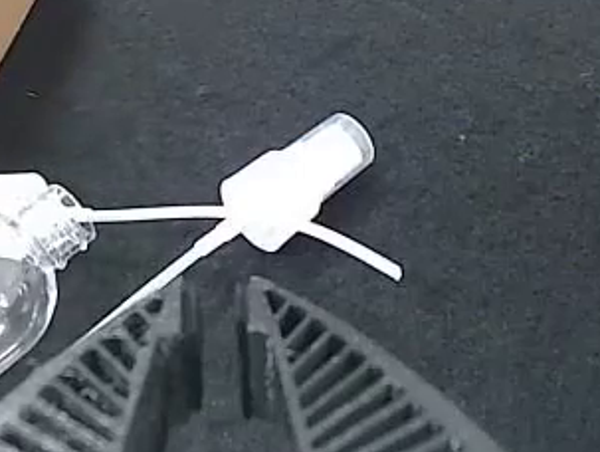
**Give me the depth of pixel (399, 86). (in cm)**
28.4

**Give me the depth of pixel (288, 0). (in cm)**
31.5

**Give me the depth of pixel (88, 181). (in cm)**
27.2

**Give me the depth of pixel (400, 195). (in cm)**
25.9

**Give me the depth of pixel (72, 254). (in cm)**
25.7

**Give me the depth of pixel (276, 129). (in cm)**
27.8

